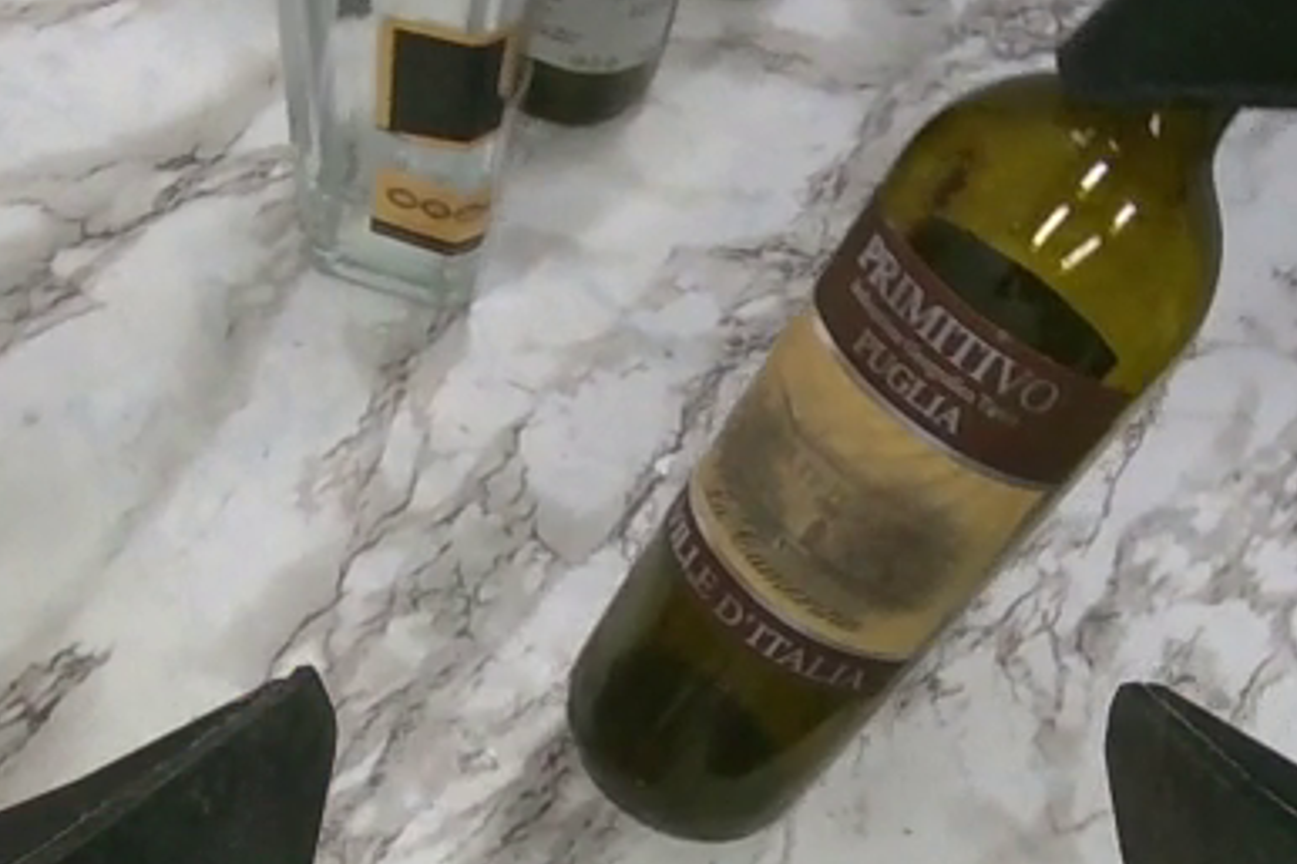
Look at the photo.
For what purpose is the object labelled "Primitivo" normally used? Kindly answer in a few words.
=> Holding and serving wine.
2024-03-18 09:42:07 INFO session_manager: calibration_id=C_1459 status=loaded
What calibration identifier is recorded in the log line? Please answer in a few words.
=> C_1459
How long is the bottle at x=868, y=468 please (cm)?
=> Somewhere around 20.4 cm.
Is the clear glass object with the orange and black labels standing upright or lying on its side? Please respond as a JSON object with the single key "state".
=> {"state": "upright"}
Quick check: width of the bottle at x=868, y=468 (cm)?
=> Somewhere near 6.9 cm.
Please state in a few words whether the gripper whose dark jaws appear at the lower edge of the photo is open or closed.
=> The gripper is open.
